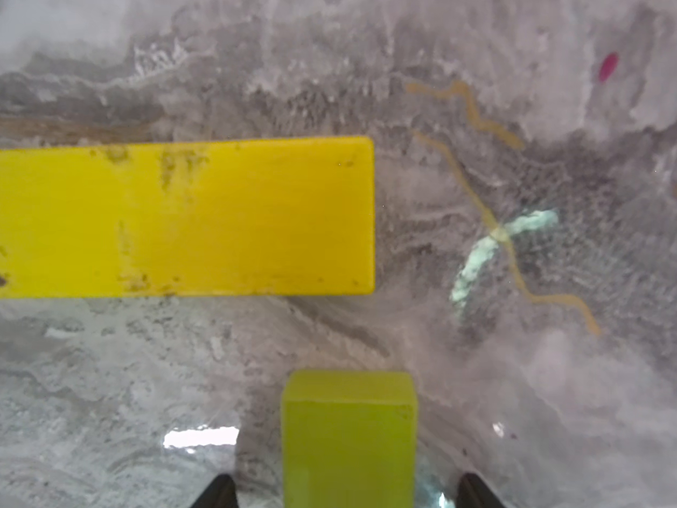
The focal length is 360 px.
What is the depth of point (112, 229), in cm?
7.3
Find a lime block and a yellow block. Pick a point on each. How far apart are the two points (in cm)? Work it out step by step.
Lime block: at (348, 431), depth: about 7.9 cm
Yellow block: at (160, 216), depth: about 7.2 cm
Difference across the image: about 5.7 cm
Depth difference = 7.9 - 7.2 = 0.7 cm
Straight-line distance = sqrt(difference across the image^2 + depth difference^2) = sqrt(5.7^2 + 0.7^2) = 5.7 cm
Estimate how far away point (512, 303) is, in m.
0.087
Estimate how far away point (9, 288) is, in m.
0.077
